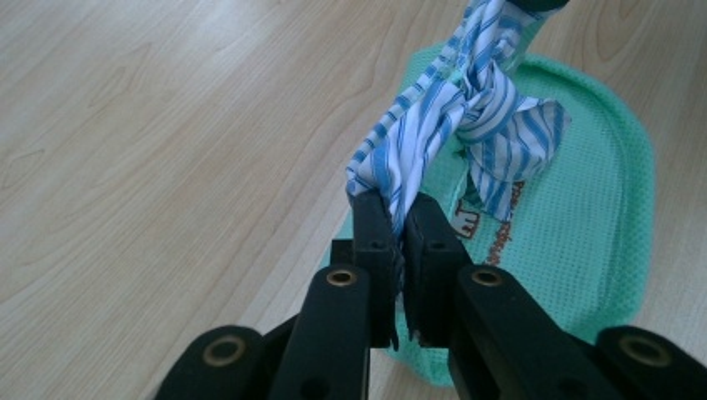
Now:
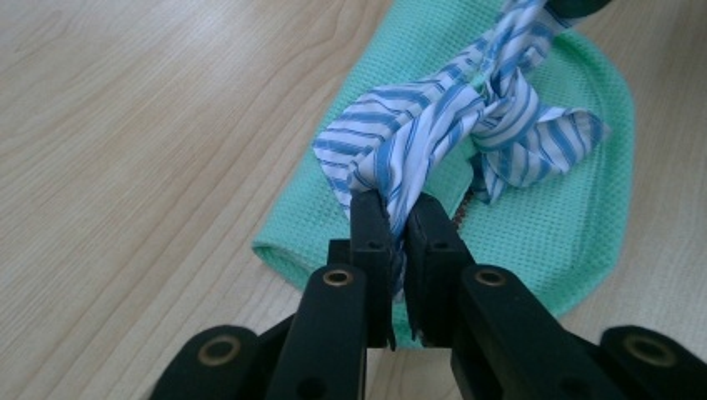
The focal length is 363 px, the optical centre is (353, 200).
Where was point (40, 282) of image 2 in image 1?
[130, 321]
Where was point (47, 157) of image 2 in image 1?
[124, 206]
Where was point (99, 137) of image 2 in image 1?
[167, 187]
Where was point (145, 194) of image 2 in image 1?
[213, 240]
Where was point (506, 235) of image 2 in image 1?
[539, 277]
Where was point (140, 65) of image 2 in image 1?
[198, 117]
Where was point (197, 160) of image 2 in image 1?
[256, 208]
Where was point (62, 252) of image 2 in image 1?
[145, 294]
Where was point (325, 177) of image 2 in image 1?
hidden
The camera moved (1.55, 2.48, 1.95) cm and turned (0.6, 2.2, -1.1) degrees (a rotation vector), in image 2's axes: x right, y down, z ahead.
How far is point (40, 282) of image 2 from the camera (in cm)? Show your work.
Match in image 1: (130, 321)
Lens distortion: small
With the camera's turn undone = (130, 321) rotated by (-0.6, -2.2, 1.1) degrees = (107, 324)
Disparity in x = 107 − 40 = 67 px
Pixels from centre = 107 − 353 = -246 px
Depth = (focal length × move right − pixels from centre × move ahead) ÷ disparity = (363 × 1.55 − (-246) × 1.95) ÷ 67 = (562.65 − (-479.7)) ÷ 67 = 1042.35 ÷ 67 = 15.6 cm
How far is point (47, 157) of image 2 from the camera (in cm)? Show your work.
Match in image 1: (124, 206)
Lens distortion: small
With the camera's turn undone = (124, 206) rotated by (-0.6, -2.2, 1.1) degrees = (104, 205)
Disparity in x = 104 − 47 = 57 px
Pixels from centre = 104 − 353 = -249 px
Depth = (focal length × move right − pixels from centre × move ahead) ÷ disparity = (363 × 1.55 − (-249) × 1.95) ÷ 57 = (562.65 − (-485.55)) ÷ 57 = 1048.2 ÷ 57 = 18.4 cm
